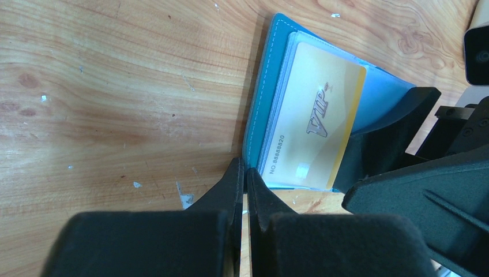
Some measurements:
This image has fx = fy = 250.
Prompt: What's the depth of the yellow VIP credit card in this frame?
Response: 16.4 centimetres

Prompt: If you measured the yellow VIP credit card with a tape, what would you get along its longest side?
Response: 8.9 centimetres

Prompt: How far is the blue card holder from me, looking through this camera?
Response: 18.9 centimetres

